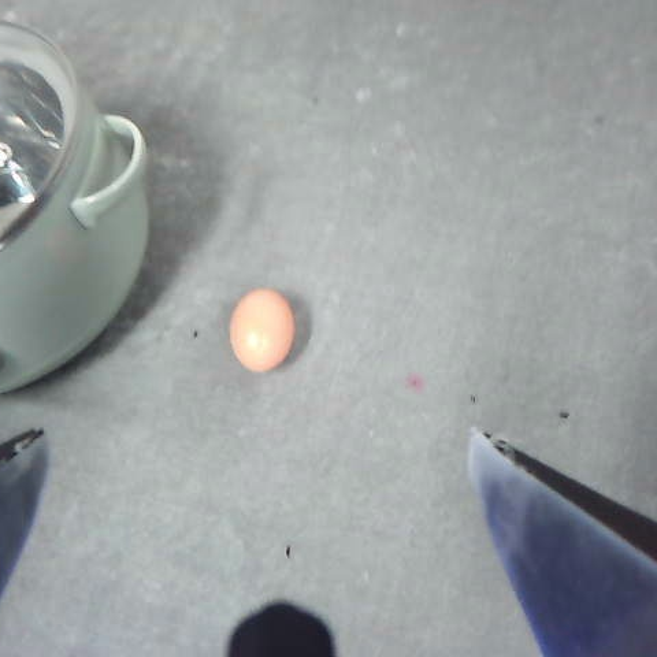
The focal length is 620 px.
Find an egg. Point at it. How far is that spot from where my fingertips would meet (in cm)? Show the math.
Where the fingertips would meet: pixel (273, 445), depth ≈ 13.4 cm
Egg: pixel (260, 325), depth ≈ 39.4 cm
Forward = object depth - fingertip depth = 39.4 - 13.4 = 26.0 cm
Right of the fingertips ≈ -0.8 cm
Down from the fingertips ≈ -2.7 cm
Straight-line distance = √(forward² + right² + down²) = √(26.0² + (-0.8)² + (-2.7)²) = 26.2 cm
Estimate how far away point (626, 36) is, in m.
0.497
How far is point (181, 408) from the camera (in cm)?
41.8
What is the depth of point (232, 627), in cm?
35.0
